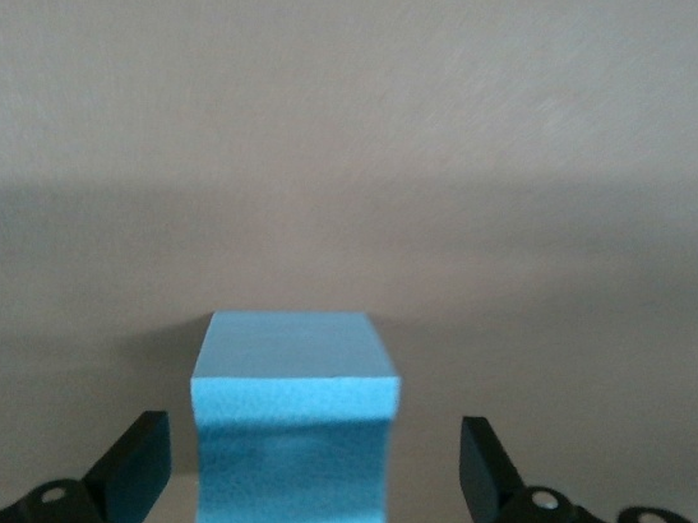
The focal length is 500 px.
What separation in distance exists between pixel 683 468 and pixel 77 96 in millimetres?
304

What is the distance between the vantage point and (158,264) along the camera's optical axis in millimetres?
185

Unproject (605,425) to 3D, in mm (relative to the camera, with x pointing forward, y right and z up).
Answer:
(223, 116, -74)

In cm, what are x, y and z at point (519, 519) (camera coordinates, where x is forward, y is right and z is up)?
(9.8, 3.4, -5.2)

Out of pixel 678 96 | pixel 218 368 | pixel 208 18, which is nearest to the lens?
pixel 218 368

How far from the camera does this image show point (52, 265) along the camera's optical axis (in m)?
0.180

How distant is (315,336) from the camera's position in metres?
0.169

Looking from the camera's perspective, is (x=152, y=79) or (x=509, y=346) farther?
(x=509, y=346)

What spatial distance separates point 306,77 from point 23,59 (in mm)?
96

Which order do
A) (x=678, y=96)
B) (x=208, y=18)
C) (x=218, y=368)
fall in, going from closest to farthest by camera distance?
1. (x=218, y=368)
2. (x=208, y=18)
3. (x=678, y=96)

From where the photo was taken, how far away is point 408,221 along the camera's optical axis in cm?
19.3

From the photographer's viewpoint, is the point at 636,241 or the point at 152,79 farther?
the point at 636,241

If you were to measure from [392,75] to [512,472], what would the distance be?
0.449 feet

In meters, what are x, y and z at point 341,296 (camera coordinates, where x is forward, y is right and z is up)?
(0.195, -0.003, -0.014)

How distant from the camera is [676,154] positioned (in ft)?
0.665

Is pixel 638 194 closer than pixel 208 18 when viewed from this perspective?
No

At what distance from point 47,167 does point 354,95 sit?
0.112 m

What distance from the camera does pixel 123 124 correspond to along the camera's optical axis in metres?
0.174

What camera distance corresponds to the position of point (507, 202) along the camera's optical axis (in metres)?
0.197

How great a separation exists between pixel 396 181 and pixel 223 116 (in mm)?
68

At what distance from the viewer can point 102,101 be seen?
0.172 meters

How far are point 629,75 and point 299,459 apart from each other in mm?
188

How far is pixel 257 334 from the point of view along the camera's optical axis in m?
0.167
